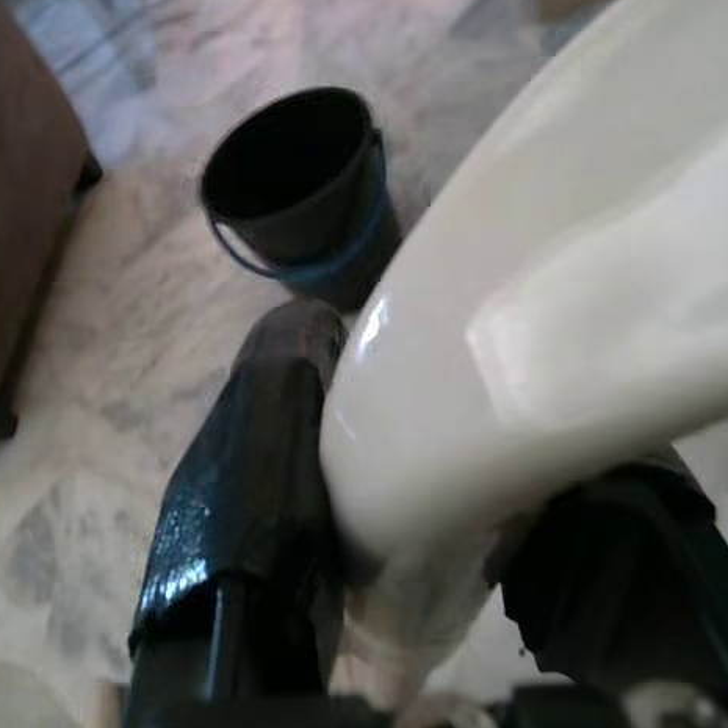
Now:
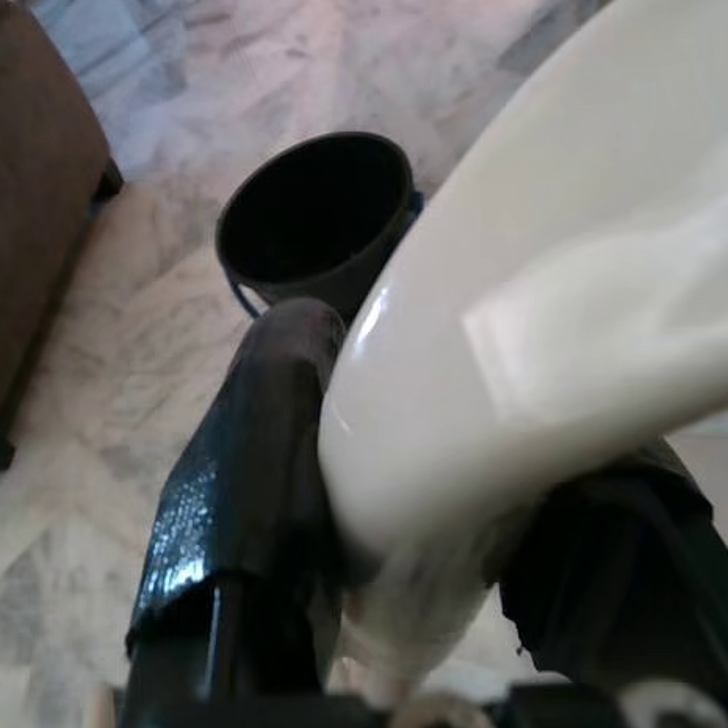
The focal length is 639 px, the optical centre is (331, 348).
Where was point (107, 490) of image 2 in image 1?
[110, 443]
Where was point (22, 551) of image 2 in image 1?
[33, 506]
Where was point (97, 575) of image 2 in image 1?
[107, 517]
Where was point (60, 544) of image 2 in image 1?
[69, 495]
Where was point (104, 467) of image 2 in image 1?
[105, 423]
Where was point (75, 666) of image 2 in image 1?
[93, 598]
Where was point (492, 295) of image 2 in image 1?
moved
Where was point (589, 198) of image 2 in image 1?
moved
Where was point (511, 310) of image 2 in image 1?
moved
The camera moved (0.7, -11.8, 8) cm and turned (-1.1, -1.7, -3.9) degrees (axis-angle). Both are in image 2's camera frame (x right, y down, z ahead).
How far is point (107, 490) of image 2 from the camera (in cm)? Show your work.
In image 1: (110, 443)
Lens distortion: small
With the camera's turn undone = (110, 443) rotated by (1.1, 1.7, 3.9) degrees = (126, 415)
Shift in y = 415 − 490 = -75 px
Pixels from centre = 415 − 348 = 67 px
Depth = (focal length × move down − pixels from centre × move ahead) / shift = (639 × (-11.8) − 67 × 8) / (-75) = (-7540.2 − 536) / (-75) = -8076.2 / (-75) = 107.7 cm
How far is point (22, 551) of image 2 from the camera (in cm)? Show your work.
In image 1: (33, 506)
Lens distortion: small
With the camera's turn undone = (33, 506) rotated by (1.1, 1.7, 3.9) degrees = (48, 471)
Shift in y = 471 − 551 = -80 px
Pixels from centre = 471 − 348 = 123 px
Depth = (focal length × move down − pixels from centre × move ahead) / shift = (639 × (-11.8) − 123 × 8) / (-80) = (-7540.2 − 984) / (-80) = -8524.2 / (-80) = 106.6 cm
